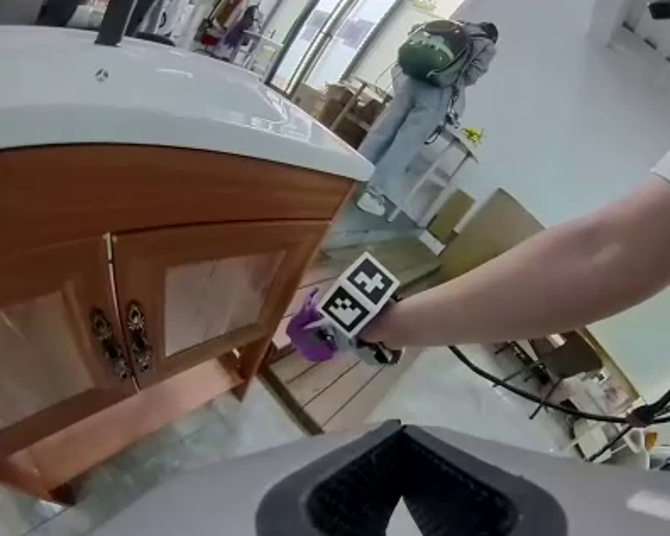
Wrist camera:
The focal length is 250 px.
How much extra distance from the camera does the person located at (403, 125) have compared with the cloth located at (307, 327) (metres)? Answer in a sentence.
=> From the viewpoint, the person located at (403, 125) is farther than the cloth located at (307, 327) by approximately 1.04 meters.
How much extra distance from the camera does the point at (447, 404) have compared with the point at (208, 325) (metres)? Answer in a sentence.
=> From the viewpoint, the point at (447, 404) is farther than the point at (208, 325) by approximately 0.77 meters.
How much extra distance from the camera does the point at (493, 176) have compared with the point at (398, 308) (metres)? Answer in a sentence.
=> From the viewpoint, the point at (493, 176) is farther than the point at (398, 308) by approximately 1.62 meters.
